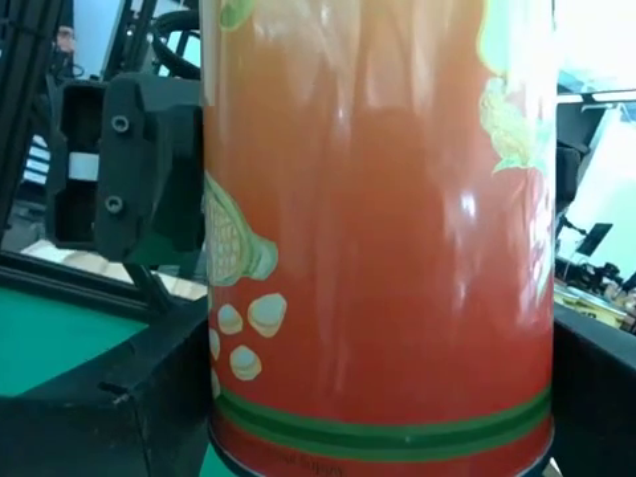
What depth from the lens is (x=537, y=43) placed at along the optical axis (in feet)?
0.224

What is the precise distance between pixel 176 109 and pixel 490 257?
110 mm

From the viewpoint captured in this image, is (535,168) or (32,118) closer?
(535,168)

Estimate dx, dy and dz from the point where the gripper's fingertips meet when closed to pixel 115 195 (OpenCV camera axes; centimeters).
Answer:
(-8.1, -3.1, 3.3)

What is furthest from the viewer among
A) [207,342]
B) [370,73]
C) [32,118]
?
[32,118]

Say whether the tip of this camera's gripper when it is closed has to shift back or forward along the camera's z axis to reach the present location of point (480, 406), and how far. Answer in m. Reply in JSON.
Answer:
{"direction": "back", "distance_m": 0.042}

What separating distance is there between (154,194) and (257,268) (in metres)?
0.082

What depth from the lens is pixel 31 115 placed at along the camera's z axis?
1.714 feet

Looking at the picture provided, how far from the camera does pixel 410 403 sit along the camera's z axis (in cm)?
6.5

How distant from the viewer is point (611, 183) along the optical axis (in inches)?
187.98

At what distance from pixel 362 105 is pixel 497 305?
3.8 centimetres

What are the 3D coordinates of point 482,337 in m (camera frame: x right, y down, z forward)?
(0.026, 0.015, 0.066)

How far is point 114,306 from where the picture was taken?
0.589 metres

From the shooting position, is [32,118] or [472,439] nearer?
[472,439]

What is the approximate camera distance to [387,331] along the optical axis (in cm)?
6.4

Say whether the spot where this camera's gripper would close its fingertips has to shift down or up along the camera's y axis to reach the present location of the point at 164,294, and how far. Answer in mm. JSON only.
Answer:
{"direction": "down", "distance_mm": 58}

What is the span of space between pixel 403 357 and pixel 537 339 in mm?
26

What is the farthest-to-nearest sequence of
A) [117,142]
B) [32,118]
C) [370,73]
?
[32,118] > [117,142] > [370,73]

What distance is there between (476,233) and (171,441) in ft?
0.195

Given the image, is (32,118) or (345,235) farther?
(32,118)

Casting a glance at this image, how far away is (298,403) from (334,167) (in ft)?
0.121

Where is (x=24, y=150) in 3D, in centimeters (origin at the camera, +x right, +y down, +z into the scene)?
(-35.1, -10.6, 52.8)

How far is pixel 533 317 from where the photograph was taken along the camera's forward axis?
0.071 metres

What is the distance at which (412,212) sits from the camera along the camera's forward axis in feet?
0.209

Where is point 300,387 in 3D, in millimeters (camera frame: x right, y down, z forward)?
(-3, 23, 68)

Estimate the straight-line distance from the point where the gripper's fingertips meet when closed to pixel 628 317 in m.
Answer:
3.530

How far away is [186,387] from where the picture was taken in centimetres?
7.6
